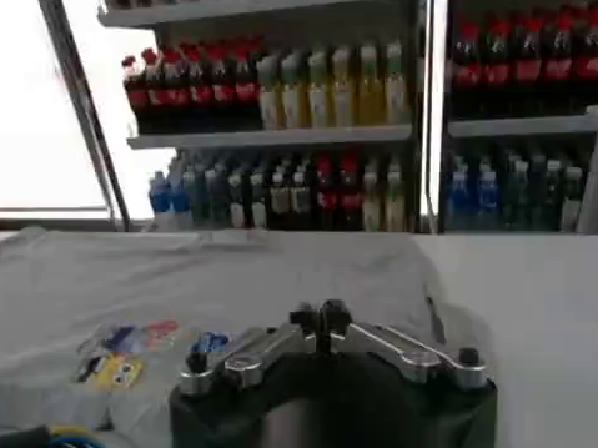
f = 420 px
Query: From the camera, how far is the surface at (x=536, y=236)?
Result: Maybe 0.443 meters.
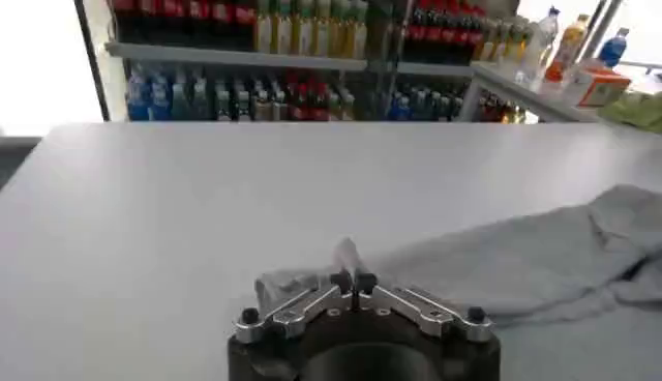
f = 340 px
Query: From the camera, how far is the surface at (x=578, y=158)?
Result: Maybe 0.646 meters.
